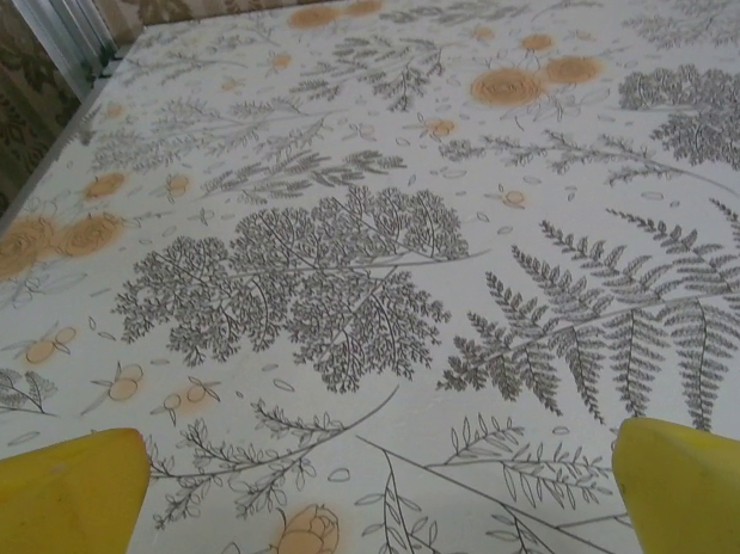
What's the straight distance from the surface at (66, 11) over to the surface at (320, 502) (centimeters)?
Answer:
45.4 cm.
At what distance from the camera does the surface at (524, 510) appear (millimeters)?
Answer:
135 mm.
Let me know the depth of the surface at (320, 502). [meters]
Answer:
0.144 m.
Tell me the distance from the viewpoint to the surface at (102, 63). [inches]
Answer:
16.6 in.
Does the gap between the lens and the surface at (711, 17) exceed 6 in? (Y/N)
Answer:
Y.
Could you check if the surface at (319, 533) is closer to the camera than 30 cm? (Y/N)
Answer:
Y.
